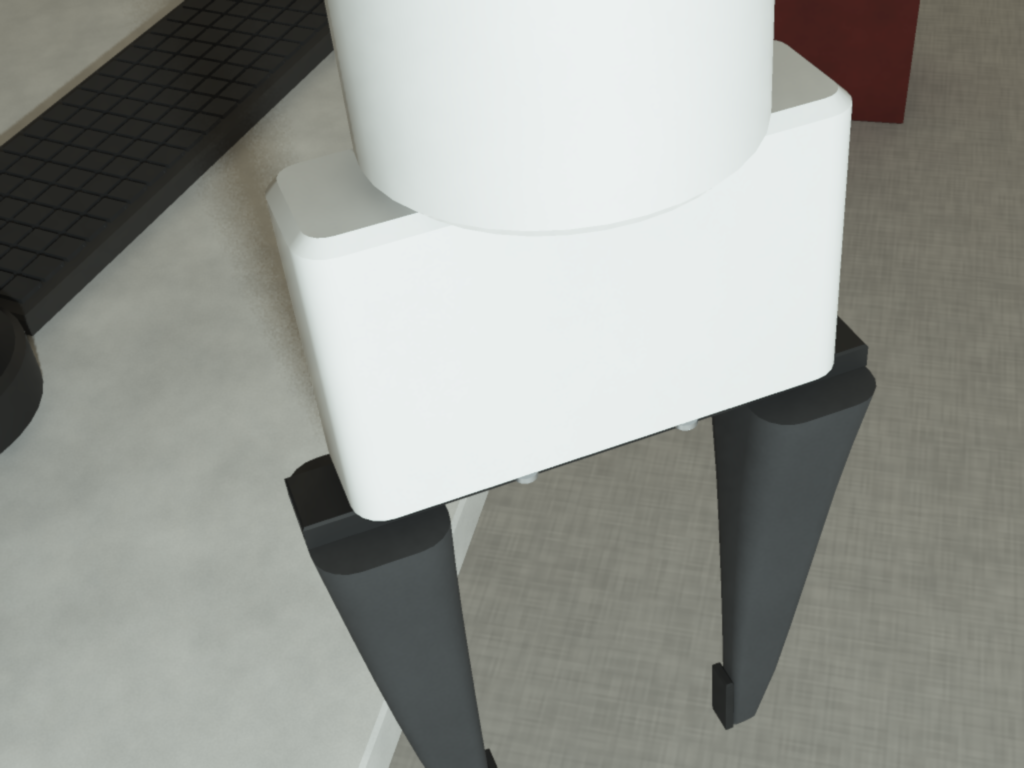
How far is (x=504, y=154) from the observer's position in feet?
0.644

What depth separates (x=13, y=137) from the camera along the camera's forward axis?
84.1 centimetres

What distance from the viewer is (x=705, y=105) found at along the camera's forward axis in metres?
0.199

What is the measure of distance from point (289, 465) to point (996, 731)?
32.37 inches

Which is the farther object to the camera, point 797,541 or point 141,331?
point 141,331

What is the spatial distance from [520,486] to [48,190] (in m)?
0.759

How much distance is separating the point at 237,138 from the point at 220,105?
2.5 cm

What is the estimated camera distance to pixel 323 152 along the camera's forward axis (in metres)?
0.827

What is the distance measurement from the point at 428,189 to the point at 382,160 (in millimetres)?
10

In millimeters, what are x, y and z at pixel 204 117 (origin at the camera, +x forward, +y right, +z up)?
(835, -190, 164)

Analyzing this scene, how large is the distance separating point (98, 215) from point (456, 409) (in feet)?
1.901

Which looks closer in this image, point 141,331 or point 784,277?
point 784,277

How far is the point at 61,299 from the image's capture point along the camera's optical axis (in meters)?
0.728

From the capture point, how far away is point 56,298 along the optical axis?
724 millimetres

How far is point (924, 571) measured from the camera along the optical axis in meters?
1.333

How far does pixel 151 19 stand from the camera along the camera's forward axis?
0.974 meters

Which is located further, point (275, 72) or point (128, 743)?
point (275, 72)

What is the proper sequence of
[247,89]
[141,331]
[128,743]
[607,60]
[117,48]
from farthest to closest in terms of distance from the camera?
[117,48], [247,89], [141,331], [128,743], [607,60]

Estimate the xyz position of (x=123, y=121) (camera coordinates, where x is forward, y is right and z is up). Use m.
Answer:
(0.840, -0.241, 0.163)

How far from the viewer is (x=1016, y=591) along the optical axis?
1307 mm

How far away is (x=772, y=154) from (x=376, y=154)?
0.069m

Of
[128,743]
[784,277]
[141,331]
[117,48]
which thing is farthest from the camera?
[117,48]

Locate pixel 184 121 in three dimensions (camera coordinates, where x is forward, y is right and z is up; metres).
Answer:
(0.833, -0.202, 0.162)
